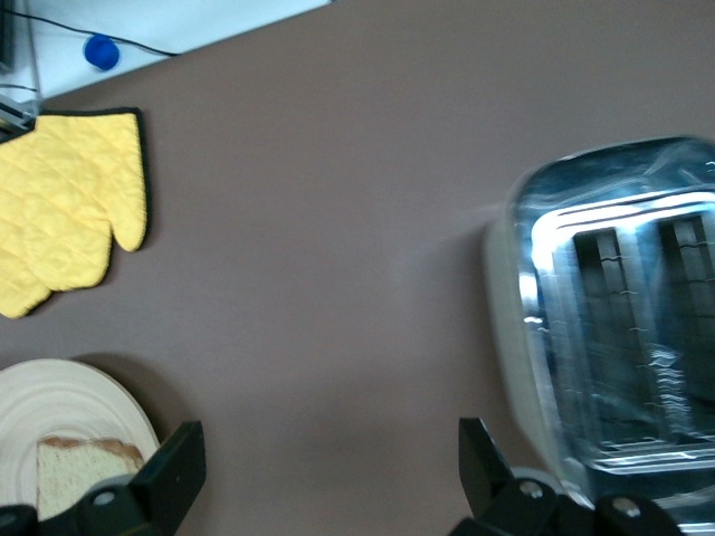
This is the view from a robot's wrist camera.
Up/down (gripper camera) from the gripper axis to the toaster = Up
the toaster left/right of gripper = Right
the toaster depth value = 28.5 centimetres
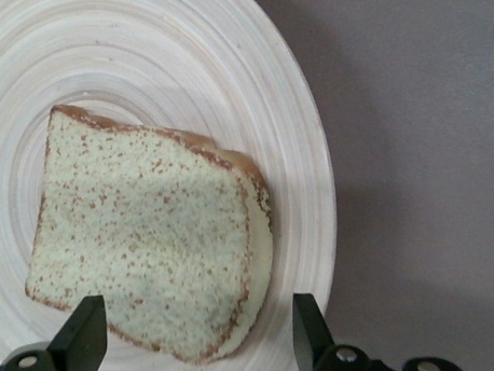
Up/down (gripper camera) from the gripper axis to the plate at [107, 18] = Up
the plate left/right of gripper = Left
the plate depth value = 22.9 centimetres
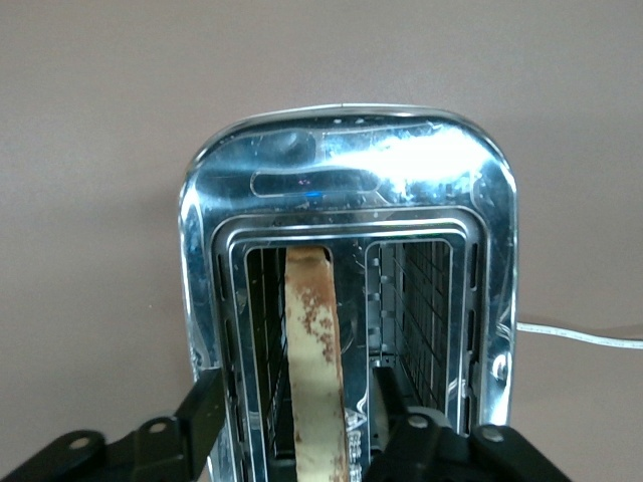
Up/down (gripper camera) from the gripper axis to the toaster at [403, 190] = Up
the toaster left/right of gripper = Right
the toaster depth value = 16.0 centimetres
